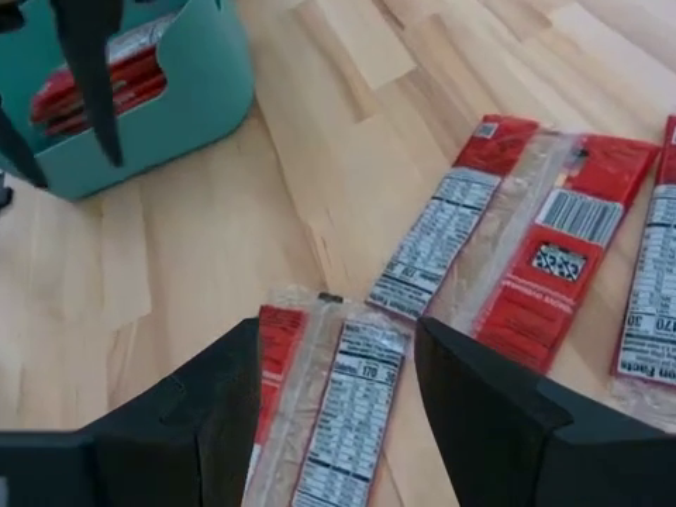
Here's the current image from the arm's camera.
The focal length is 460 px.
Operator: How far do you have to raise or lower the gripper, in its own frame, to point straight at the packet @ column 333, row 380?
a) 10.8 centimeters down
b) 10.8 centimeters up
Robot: a)
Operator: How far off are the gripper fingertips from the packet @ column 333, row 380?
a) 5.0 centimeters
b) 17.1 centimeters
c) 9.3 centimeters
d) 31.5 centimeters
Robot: b)
